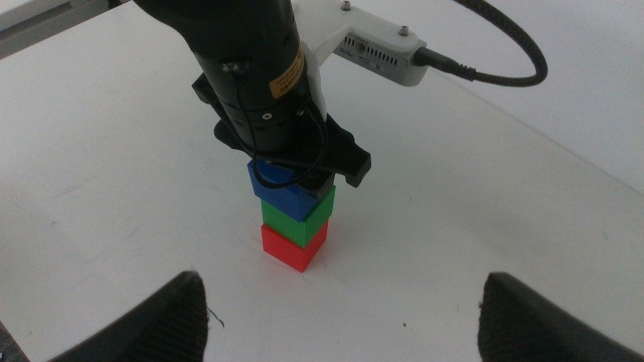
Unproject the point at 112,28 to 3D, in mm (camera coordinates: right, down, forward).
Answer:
(-309, -236, 696)

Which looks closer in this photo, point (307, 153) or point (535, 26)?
point (307, 153)

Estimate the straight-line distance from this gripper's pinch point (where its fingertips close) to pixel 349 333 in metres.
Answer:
0.34

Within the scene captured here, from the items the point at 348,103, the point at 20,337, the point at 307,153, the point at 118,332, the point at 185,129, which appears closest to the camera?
the point at 118,332

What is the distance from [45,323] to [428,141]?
0.47 metres

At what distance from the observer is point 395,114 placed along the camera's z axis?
24.70 inches

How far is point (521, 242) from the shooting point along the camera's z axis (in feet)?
1.69

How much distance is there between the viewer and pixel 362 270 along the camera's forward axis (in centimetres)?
48.1

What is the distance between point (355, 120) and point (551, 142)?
0.27 metres

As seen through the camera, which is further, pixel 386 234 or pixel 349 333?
pixel 386 234

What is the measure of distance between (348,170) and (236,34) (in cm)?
12.5

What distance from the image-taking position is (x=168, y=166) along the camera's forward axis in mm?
546

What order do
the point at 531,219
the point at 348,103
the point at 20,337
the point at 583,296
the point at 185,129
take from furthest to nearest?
the point at 348,103 > the point at 185,129 > the point at 531,219 > the point at 583,296 > the point at 20,337

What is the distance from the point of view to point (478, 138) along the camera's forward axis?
0.61 metres

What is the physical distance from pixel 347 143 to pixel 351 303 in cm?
21.9

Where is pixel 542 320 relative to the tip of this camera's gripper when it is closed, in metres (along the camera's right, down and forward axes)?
(0.038, -0.005, -0.029)

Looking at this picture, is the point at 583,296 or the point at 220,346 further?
the point at 583,296

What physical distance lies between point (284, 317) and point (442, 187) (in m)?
0.25

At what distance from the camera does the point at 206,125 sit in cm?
59.0

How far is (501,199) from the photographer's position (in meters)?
0.55

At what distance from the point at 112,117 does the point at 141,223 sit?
17.3 centimetres

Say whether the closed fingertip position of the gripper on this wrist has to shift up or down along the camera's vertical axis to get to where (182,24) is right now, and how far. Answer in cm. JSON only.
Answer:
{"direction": "up", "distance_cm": 9.7}

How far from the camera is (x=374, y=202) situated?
53.5 cm

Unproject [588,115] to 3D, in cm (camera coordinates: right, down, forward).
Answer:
(33.9, -8.5, 56.8)

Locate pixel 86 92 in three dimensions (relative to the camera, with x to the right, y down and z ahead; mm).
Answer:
(-307, -122, 611)

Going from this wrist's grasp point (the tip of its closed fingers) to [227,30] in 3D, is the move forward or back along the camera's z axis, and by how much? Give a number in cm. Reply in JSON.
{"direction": "forward", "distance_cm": 7.1}

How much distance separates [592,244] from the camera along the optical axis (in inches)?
20.48
